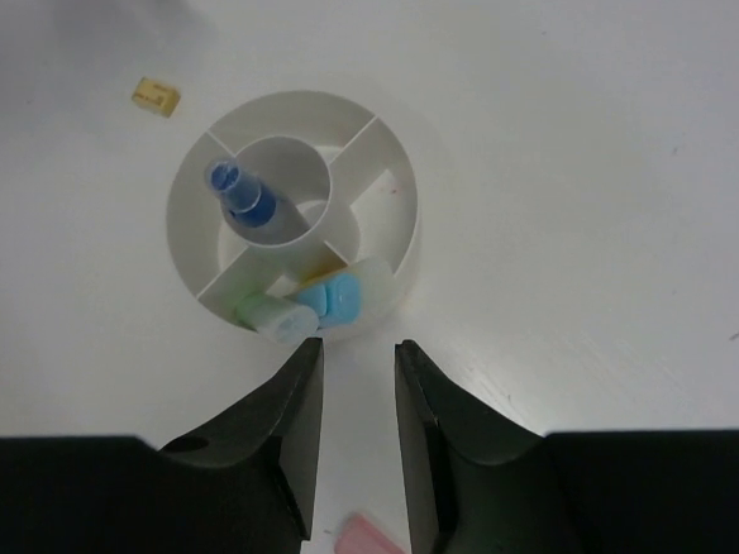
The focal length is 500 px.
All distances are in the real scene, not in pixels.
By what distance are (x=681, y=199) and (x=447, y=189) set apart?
0.16 m

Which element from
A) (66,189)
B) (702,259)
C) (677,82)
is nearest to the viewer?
(702,259)

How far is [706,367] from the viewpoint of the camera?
0.32 m

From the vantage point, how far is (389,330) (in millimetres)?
348

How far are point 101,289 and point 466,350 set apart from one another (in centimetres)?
28.0

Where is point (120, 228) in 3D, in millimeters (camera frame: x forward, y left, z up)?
(393, 198, 39)

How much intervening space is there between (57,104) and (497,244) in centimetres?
39.1

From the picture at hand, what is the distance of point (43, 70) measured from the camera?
0.44 m

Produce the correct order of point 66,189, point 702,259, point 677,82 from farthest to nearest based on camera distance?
point 66,189 > point 677,82 > point 702,259

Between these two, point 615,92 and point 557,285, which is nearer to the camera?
point 557,285

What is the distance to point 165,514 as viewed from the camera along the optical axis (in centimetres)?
3.9

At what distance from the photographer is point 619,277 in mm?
335

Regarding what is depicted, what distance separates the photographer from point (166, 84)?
0.42 m

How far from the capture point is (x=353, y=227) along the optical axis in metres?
0.32

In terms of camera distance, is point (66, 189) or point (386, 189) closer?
point (386, 189)

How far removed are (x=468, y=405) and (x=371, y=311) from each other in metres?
0.14

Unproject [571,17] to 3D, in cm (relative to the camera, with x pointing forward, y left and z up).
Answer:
(38.1, -15.6, 20.0)

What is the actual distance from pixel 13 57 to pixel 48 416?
32.4 centimetres

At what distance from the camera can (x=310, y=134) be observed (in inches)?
12.70

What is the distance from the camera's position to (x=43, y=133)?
1.386 feet

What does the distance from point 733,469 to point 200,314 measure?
368mm

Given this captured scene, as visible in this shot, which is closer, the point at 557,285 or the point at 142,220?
the point at 557,285

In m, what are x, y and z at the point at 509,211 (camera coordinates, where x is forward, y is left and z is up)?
(0.355, -0.099, 0.046)
